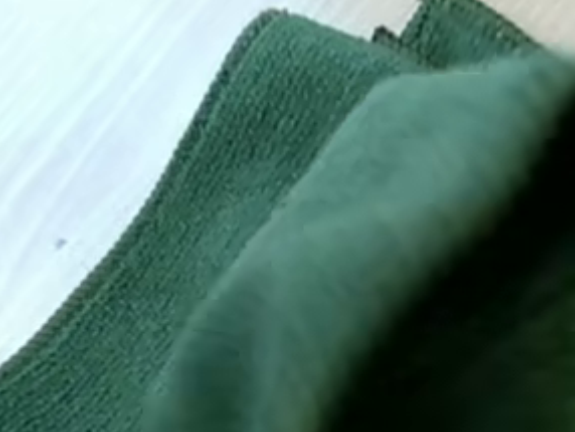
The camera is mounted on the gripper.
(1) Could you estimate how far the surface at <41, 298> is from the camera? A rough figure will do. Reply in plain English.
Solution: Approximately 23 centimeters.
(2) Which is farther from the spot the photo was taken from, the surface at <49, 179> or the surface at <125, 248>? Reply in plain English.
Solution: The surface at <49, 179> is more distant.
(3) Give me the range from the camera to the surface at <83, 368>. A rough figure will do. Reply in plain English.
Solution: Its depth is about 18 centimeters.
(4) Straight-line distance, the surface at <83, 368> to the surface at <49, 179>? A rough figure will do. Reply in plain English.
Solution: roughly 8 centimeters
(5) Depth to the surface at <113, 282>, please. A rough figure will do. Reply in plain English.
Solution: I'd estimate 19 centimeters.
